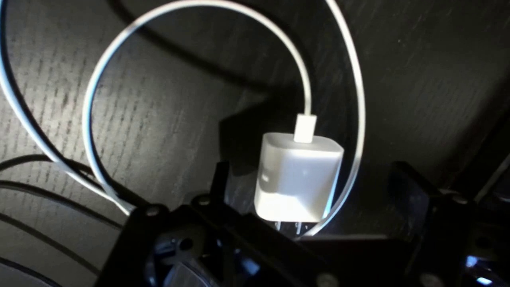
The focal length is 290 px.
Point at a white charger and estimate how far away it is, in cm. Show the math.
Location: (301, 156)
Edges: (292, 221), (307, 115)
Size in pixels = sqrt((307 - 292)**2 + (221 - 115)**2) = 107 px
Real size ~ 5.8 cm
Distance from the camera = focal length * real size / size in pixels = 290 * 5.8 / 107 = 15.7 cm
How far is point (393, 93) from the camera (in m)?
0.17
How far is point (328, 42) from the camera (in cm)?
16.0
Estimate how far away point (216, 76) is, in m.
0.16
